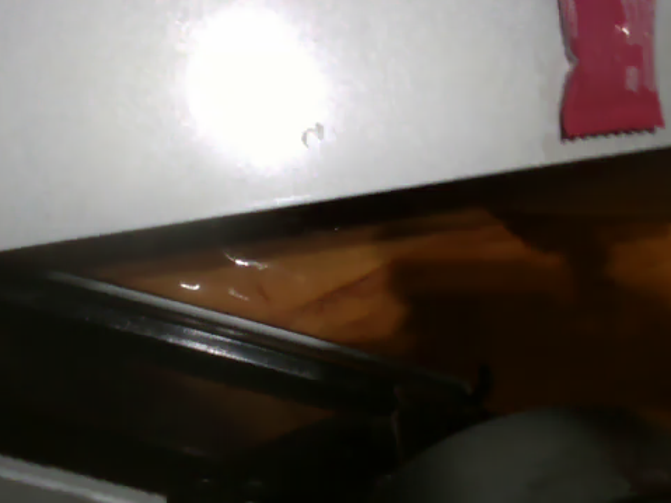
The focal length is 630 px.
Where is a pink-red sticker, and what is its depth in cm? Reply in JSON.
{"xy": [611, 67], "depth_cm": 16.6}
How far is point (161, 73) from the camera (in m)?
0.17
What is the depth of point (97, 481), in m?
0.19
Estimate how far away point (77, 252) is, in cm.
45.6
